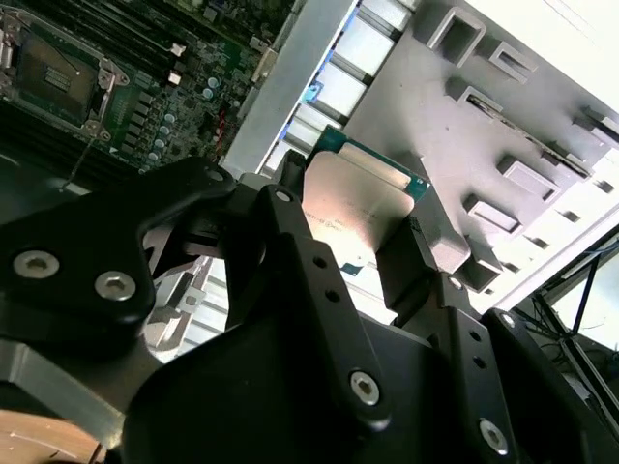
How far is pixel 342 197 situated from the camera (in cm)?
14.4

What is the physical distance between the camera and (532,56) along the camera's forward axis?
299 mm

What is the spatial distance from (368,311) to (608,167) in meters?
0.287

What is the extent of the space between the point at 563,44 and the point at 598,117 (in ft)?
0.215

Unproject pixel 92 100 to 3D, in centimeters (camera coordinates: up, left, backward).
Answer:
(10.8, 18.0, -31.5)

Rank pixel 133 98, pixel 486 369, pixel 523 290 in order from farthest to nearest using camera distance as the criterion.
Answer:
1. pixel 523 290
2. pixel 133 98
3. pixel 486 369

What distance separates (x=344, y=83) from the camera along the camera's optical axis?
32.3 centimetres

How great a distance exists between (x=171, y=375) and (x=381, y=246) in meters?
0.109

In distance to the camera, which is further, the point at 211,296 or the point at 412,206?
the point at 211,296

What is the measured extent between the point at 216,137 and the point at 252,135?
15.9 cm

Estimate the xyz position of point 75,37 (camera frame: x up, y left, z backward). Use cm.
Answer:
(14.8, 17.9, -29.0)

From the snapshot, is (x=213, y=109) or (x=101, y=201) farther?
(x=213, y=109)

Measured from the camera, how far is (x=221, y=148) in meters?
0.331

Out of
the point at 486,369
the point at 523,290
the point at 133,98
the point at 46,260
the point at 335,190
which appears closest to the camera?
the point at 46,260

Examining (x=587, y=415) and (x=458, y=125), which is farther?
(x=458, y=125)

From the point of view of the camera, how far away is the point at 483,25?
0.257m

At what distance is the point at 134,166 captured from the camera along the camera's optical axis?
349 millimetres

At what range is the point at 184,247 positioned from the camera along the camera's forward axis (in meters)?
0.106

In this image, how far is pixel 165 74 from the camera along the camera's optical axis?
29.3 cm

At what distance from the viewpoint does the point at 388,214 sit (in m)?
0.147

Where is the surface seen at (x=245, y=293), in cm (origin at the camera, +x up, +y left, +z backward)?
(-1.7, 1.7, -10.1)

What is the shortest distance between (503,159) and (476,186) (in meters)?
0.034

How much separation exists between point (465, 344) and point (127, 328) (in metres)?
0.072
